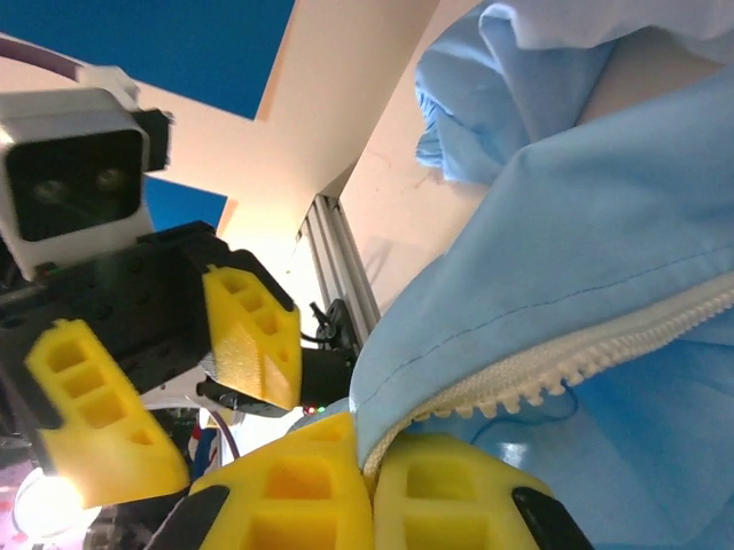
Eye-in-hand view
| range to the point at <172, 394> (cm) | 39.7 |
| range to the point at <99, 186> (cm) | 15.5 |
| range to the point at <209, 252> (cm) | 19.3 |
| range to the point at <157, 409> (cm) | 40.2 |
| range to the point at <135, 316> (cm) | 18.9 |
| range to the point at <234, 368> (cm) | 19.3 |
